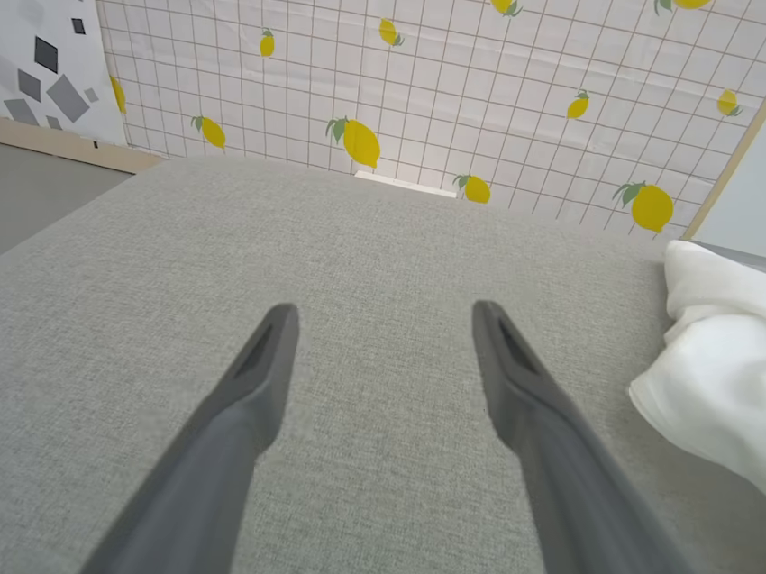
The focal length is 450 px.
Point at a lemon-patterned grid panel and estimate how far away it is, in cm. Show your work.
Position in the image: (423, 68)
Edges: (127, 106), (761, 106)
Apparent span = 761 − 127 = 634 px
True span ≈ 119.7 cm
Distance = focal length × true span / apparent span = 450 × 119.7 / 634 = 85.0 cm
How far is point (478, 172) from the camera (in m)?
0.871
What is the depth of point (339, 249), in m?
0.312
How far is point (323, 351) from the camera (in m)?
0.233
